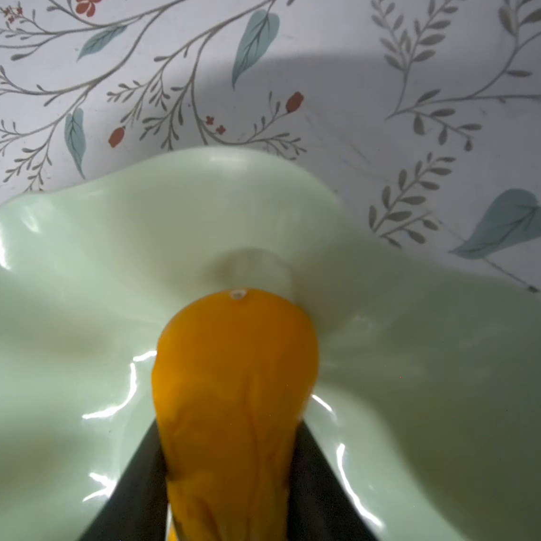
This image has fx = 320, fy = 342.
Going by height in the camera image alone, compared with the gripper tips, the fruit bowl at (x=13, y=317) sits higher.
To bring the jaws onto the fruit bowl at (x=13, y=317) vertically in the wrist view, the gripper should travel 1.7 cm up.
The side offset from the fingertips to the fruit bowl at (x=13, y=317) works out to 7.5 cm to the left.
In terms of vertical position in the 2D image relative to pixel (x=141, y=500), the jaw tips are further up.
